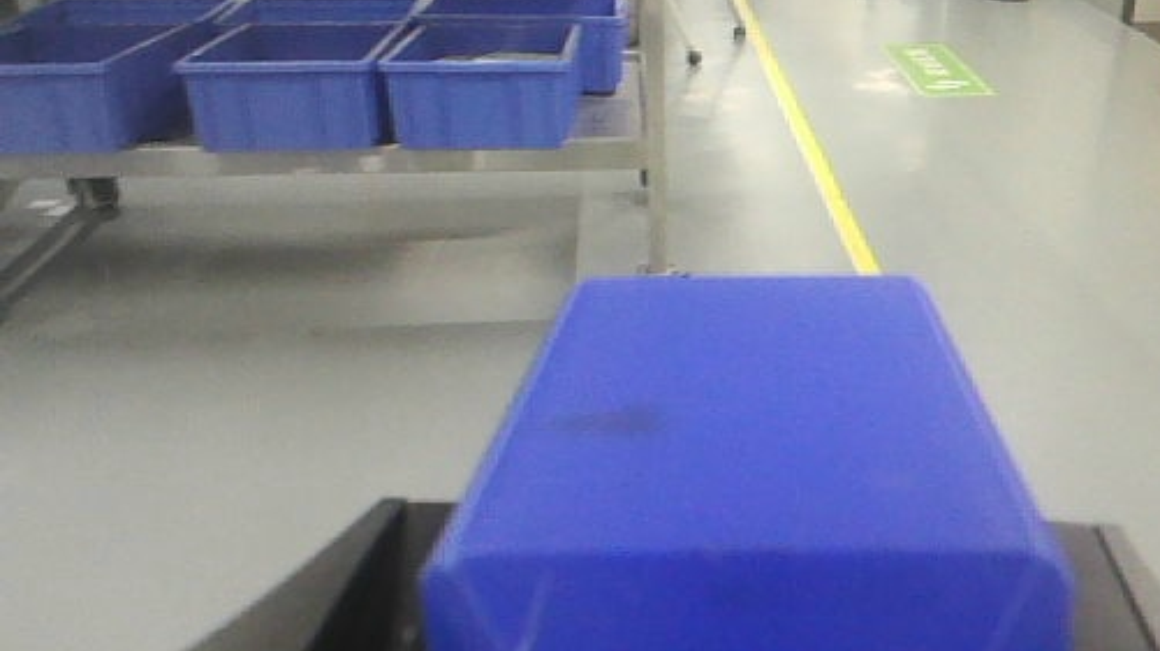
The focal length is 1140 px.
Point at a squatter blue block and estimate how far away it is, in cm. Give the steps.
Position in the image: (749, 589)
Opposite edges: (427, 613), (1068, 613)
Apparent size = 1068 - 427 = 641 px
Physical size ~ 4.3 cm
Depth = focal length * physical size / apparent size = 1140 * 4.3 / 641 = 7.6 cm
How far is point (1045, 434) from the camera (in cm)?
204.7
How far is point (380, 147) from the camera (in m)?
2.064
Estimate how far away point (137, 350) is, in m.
2.302
